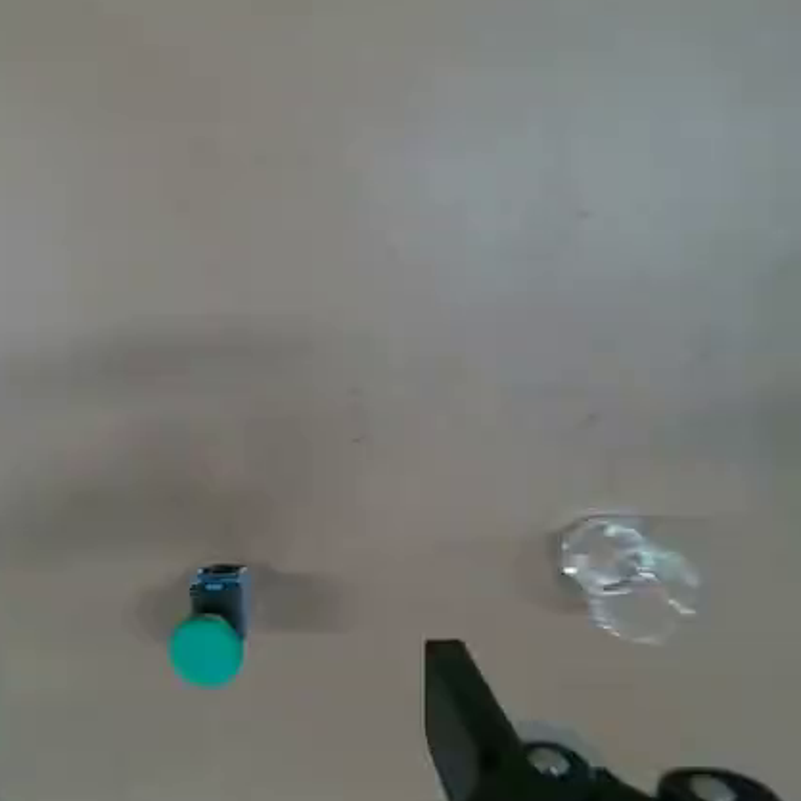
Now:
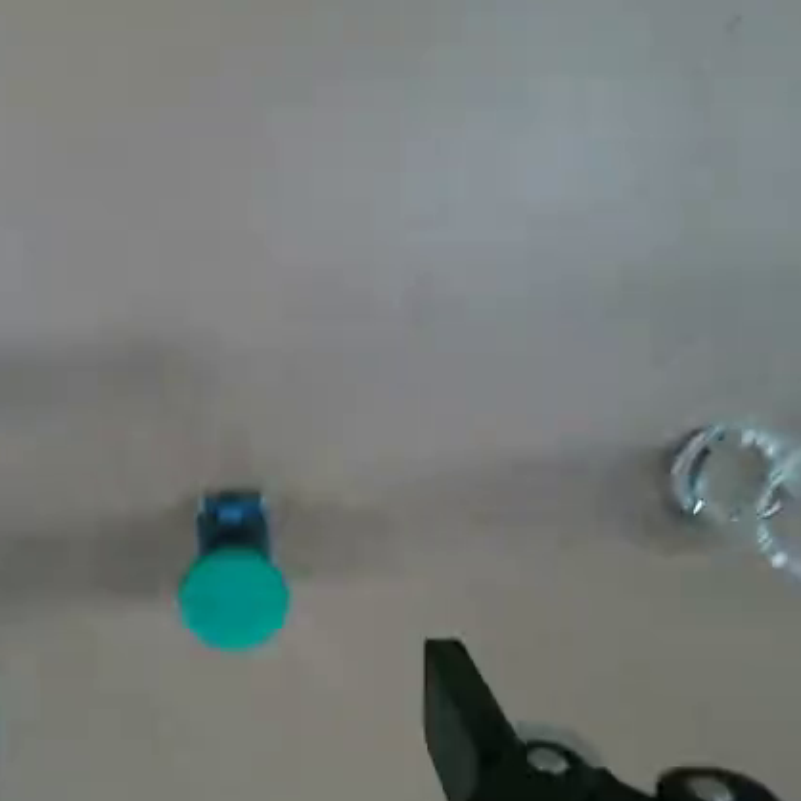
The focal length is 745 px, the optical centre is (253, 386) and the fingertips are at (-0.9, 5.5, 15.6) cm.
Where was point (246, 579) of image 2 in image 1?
[213, 640]
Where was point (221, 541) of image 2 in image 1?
[204, 609]
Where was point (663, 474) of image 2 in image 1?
[556, 552]
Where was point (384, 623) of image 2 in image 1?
[335, 674]
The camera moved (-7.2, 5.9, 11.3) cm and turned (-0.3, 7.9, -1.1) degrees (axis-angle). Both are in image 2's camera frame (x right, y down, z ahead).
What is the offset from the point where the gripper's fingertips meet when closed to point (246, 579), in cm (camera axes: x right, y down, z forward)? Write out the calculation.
In image 1: (213, 640)
Lens distortion: small
With the camera's turn undone = (213, 640) rotated by (0.3, -7.9, 1.1) degrees = (104, 638)
Disparity in x = 104 − 246 = -142 px
Pixels from centre = 104 − 253 = -149 px
Depth = (focal length × move right − pixels from centre × move ahead) / disparity = (745 × (-7.2) − (-149) × 11.3) / (-142) = (-5364 − (-1683.7)) / (-142) = -3680.3 / (-142) = 25.9 cm
Right of the camera = (x − centre x) × depth / focal length = (246 − 253) × 25.9 / 745 = -0.2 cm
Down from the camera = (y − centre y) × depth / focal length = (579 − 386) × 25.9 / 745 = 6.7 cm
Offset = (right, down, depth) − fingertips = (-0.2, 6.7, 25.9) − (-0.9, 5.5, 15.6) = (0.7, 1.2, 10.3) cm
Is that point where the fingertips would close? no
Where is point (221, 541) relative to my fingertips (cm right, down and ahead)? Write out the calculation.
In image 1: (204, 609)
Lens distortion: small
With the camera's turn undone = (204, 609) rotated by (0.3, -7.9, 1.1) degrees = (95, 607)
Disparity in x = 95 − 221 = -126 px
Pixels from centre = 95 − 253 = -158 px
Depth = (focal length × move right − pixels from centre × move ahead) / disparity = (745 × (-7.2) − (-158) × 11.3) / (-126) = (-5364 − (-1785.4)) / (-126) = -3578.6 / (-126) = 28.4 cm
Right of the camera = (x − centre x) × depth / focal length = (221 − 253) × 28.4 / 745 = -1.2 cm
Down from the camera = (y − centre y) × depth / focal length = (541 − 386) × 28.4 / 745 = 5.9 cm
Offset = (right, down, depth) − fingertips = (-1.2, 5.9, 28.4) − (-0.9, 5.5, 15.6) = (-0.3, 0.4, 12.8) cm
Is that point where the fingertips would close? no
